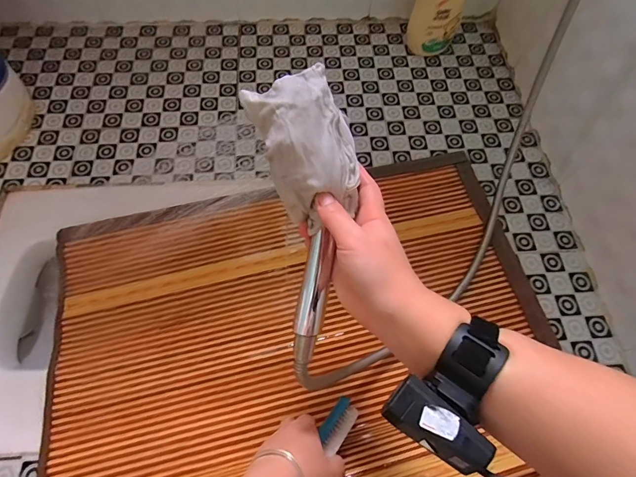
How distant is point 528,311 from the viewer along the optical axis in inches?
23.23

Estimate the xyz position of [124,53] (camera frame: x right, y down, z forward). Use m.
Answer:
(-0.417, -0.401, 0.806)

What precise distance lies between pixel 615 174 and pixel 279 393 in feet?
1.977

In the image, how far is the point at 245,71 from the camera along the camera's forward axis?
800mm

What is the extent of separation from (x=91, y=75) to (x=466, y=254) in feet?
2.710

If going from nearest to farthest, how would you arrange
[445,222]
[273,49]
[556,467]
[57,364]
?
[556,467] → [57,364] → [445,222] → [273,49]

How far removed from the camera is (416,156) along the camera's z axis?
0.721 metres

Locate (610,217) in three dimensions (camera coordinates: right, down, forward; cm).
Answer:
(45.6, -3.3, 58.1)

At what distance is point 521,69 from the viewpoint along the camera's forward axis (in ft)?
2.669

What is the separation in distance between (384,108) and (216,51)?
39.1 centimetres

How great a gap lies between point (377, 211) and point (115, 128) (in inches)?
24.88

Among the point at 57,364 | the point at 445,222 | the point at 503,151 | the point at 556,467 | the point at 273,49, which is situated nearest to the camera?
the point at 556,467

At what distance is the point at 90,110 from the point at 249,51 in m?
0.352

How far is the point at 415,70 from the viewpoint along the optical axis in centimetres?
82.5

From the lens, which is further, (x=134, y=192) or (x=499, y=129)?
(x=499, y=129)

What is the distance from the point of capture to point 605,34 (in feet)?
1.941

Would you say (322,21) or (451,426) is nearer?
(451,426)

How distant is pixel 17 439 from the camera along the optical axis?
49.3 centimetres

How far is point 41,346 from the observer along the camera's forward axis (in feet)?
2.148

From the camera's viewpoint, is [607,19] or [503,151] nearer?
[607,19]

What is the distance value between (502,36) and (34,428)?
1.145 m

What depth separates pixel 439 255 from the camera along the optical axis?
2.080ft

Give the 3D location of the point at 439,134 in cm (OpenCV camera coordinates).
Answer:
(24.4, -21.0, 75.0)
